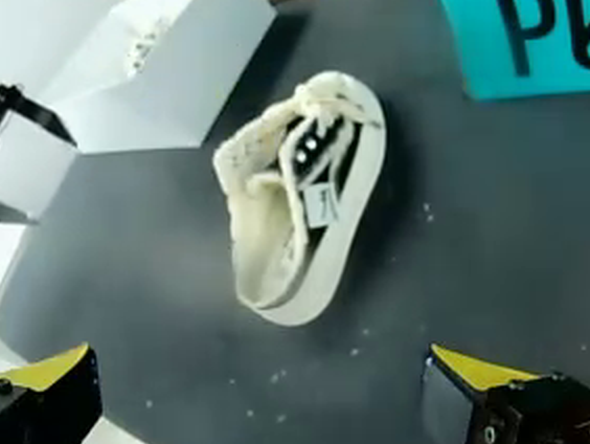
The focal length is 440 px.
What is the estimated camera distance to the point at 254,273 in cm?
37.5

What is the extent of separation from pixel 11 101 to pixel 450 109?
44.4cm

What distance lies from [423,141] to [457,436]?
0.348 meters

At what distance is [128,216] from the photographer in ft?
1.966

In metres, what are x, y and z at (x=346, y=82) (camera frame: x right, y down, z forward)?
(0.050, -0.133, 0.408)

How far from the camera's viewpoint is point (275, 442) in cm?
32.3

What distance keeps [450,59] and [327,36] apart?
20.7 cm

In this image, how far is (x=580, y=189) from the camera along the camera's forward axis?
298 mm

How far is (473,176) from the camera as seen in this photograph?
357mm

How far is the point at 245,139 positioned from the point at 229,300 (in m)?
0.156

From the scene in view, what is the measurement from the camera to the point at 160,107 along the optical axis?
53.7 centimetres

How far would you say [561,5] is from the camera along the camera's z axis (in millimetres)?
268

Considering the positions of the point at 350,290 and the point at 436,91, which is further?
the point at 436,91

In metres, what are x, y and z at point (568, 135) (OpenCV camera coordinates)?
(0.237, -0.071, 0.325)

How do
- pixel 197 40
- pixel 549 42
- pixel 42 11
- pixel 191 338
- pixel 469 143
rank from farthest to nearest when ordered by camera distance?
pixel 42 11 > pixel 197 40 > pixel 191 338 > pixel 469 143 > pixel 549 42

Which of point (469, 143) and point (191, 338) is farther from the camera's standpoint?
point (191, 338)

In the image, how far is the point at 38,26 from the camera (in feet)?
4.727

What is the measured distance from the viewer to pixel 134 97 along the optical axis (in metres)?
0.529

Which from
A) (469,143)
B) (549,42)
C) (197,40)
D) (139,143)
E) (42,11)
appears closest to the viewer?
(549,42)

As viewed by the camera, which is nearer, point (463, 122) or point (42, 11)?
point (463, 122)

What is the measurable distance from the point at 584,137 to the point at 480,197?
112mm

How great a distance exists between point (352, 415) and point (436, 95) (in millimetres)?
314

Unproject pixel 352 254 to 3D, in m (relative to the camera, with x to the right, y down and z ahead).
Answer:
(0.050, 0.028, 0.382)
